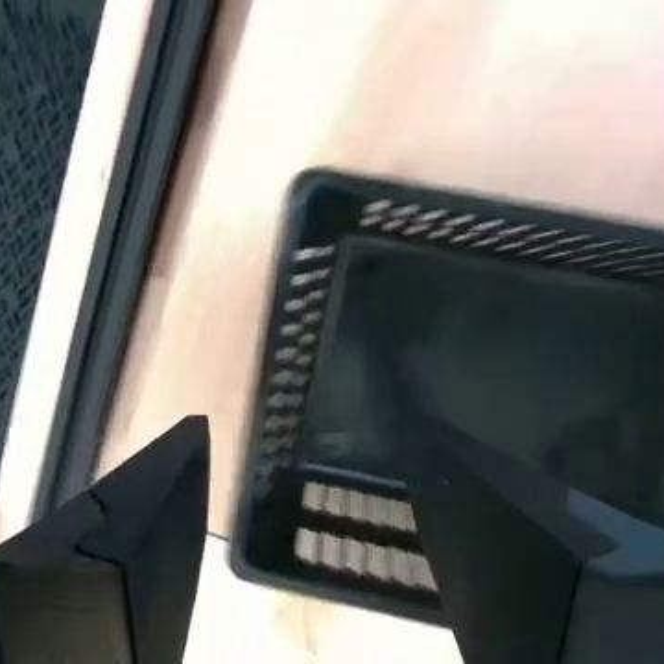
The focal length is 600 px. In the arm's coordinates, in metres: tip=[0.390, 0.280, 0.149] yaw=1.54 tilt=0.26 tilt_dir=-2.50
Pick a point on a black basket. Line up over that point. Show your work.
Black basket: at (607, 342)
Spot straight below the gripper: (329, 353)
Error right in the picture ≈ 0.091 m
Error up in the picture ≈ 0.005 m
Picture right, in the arm's axes = (cos(yaw), sin(yaw)) = (cos(1.54), sin(1.54)) = (0.031, 1.000)
Picture up, in the arm's axes = (-sin(yaw), cos(yaw)) = (-1.000, 0.031)
Move = error right × picture right + error up × picture up = 0.091 × (0.031, 1.000) + 0.005 × (-1.000, 0.031) = (-0.002, 0.091) m
Goal = tip + move = (0.390, 0.280) + (-0.002, 0.091) = (0.388, 0.371) m
Length of the move = √((-0.002)² + 0.091²) = 0.091 m
Lined up before the move (within 0.02 m)? 0.091 ≥ 0.02, so no
